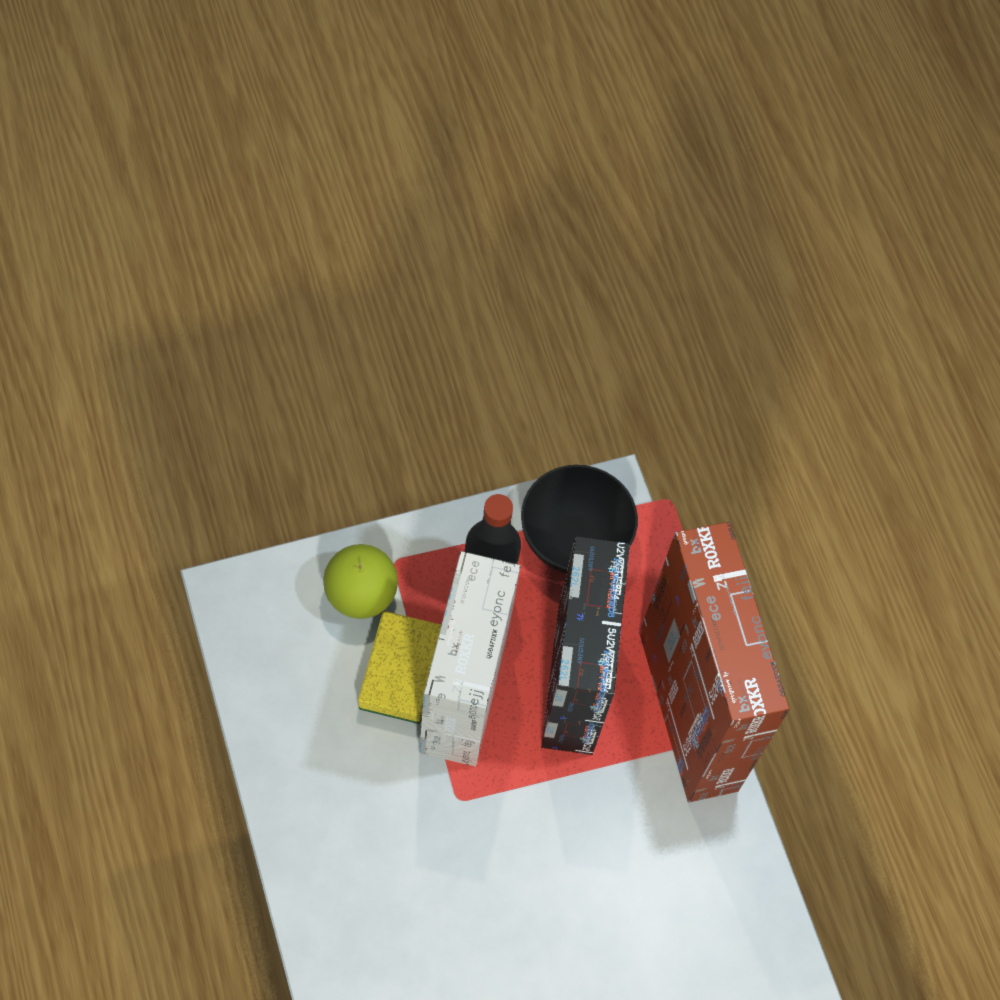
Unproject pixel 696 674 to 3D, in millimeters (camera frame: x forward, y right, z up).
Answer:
(1884, 199, -177)

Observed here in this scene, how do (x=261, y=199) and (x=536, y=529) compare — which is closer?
(x=536, y=529)

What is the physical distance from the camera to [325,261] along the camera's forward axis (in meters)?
3.004

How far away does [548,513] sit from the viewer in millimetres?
2160

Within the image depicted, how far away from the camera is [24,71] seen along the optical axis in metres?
3.127

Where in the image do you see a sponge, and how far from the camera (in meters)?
[399, 667], 2.045 meters

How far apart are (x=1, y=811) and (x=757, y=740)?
3.974 ft

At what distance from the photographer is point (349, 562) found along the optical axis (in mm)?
2049

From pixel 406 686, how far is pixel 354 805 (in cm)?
14.0

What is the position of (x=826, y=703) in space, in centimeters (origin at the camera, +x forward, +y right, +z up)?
(273.2, 48.0, -29.9)

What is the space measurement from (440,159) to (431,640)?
1.270 meters

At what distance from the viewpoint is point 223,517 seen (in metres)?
2.799

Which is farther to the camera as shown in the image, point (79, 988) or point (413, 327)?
point (413, 327)

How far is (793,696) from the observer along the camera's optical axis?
8.967ft

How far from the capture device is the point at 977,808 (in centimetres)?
267.7

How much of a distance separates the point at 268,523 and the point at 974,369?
3.796 feet

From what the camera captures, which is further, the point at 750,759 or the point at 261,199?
the point at 261,199

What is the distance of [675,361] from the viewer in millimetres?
2965
